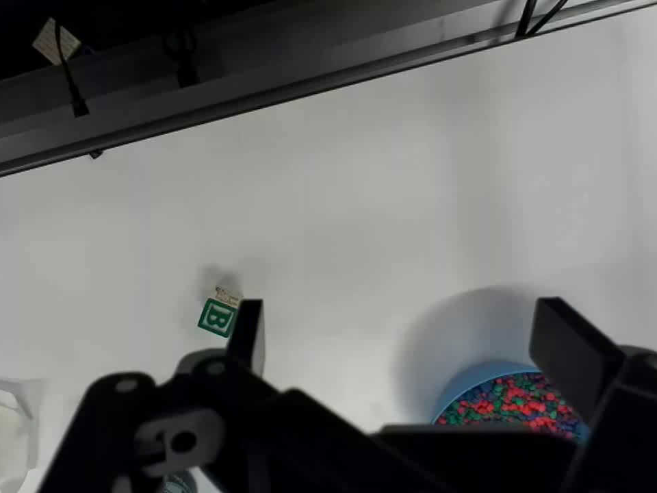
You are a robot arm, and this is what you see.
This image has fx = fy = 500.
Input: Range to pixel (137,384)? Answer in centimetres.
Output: 10.6 cm
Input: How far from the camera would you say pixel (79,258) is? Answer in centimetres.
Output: 44.9 cm
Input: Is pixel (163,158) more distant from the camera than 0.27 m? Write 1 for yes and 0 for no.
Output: 1
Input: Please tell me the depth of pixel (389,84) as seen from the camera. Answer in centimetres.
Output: 41.8 cm
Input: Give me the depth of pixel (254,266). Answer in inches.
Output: 17.9 in
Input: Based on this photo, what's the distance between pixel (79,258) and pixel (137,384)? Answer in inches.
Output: 15.4 in
